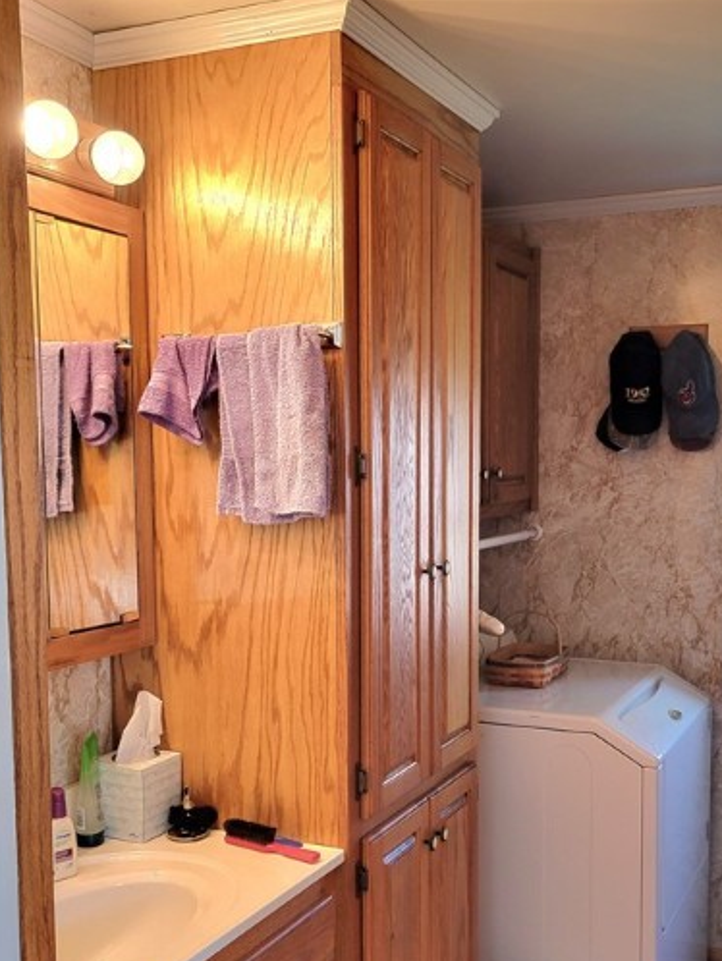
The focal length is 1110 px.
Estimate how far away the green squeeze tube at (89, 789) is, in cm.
194.6
